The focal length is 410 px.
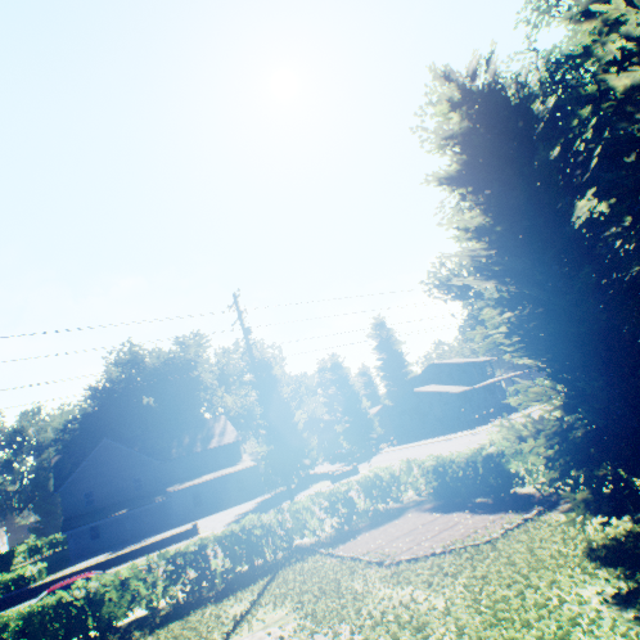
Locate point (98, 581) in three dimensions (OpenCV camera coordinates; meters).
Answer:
(-7.23, 8.52, 12.64)

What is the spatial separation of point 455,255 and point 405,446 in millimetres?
41903

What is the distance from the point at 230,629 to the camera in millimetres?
10185

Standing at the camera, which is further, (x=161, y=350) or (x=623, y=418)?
(x=161, y=350)

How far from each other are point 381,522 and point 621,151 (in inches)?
579

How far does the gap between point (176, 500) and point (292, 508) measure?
31208 millimetres

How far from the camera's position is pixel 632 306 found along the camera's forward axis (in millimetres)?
8819

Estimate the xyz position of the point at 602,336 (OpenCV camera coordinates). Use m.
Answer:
(5.71, 0.35, 8.65)

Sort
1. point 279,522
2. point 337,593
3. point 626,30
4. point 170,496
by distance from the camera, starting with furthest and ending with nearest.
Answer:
point 170,496
point 279,522
point 337,593
point 626,30

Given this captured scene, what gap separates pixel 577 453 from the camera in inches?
346

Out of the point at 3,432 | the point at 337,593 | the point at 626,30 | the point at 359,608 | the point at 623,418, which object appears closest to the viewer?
the point at 626,30

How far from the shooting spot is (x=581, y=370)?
31.9 ft

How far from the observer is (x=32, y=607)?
11594mm

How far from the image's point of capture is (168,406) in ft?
184

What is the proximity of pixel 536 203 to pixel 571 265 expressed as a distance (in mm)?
1858

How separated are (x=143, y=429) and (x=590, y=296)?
6197 cm

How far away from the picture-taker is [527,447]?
8.86 metres

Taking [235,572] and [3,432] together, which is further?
[3,432]

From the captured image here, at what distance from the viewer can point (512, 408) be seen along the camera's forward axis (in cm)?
4858

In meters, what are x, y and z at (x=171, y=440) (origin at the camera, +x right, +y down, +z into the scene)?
(-19.09, 15.47, 51.05)

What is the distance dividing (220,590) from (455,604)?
8.96 m

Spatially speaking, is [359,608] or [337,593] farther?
[337,593]

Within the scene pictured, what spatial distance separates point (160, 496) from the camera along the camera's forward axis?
42366 mm
